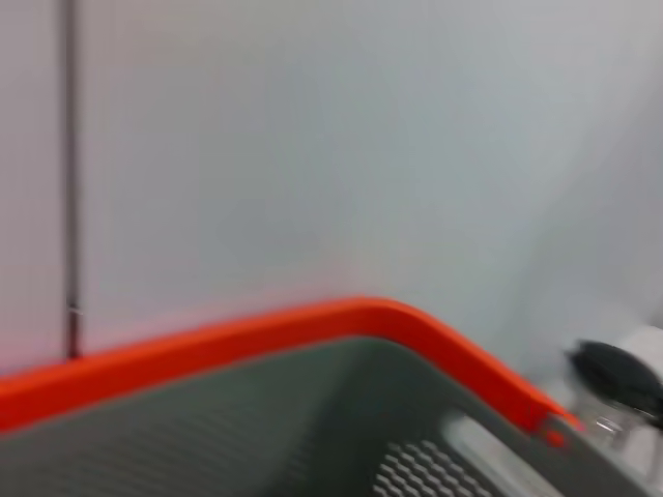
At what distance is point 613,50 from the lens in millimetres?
461

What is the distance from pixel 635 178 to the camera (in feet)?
2.004

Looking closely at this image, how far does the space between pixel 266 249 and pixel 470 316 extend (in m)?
0.258

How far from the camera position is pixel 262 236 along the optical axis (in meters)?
0.334

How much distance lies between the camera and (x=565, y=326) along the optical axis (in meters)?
0.681

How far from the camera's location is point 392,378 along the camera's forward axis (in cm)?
39.6

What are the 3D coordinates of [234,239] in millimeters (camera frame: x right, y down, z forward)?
(-46, -7, 323)

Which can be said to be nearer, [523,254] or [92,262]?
[92,262]

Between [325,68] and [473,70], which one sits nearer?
[325,68]

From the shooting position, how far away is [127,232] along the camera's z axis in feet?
0.918

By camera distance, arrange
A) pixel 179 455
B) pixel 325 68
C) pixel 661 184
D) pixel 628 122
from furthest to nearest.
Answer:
1. pixel 661 184
2. pixel 628 122
3. pixel 179 455
4. pixel 325 68

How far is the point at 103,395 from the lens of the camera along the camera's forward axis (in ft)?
0.975

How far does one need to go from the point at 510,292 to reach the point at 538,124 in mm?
169

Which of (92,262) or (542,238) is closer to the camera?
(92,262)

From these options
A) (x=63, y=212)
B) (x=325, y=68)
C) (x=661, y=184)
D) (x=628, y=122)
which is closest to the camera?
(x=63, y=212)

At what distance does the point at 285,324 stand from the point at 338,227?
66mm

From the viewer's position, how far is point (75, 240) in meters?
0.266

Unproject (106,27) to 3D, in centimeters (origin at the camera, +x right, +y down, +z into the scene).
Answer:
(-7.9, -8.2, 23.1)

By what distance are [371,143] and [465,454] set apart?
192 mm

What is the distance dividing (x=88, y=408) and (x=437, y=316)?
28.6cm

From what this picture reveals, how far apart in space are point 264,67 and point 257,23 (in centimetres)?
2.0

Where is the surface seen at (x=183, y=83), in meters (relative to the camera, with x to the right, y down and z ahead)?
(-0.058, -0.070, 0.261)

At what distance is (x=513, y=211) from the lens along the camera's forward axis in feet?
1.625
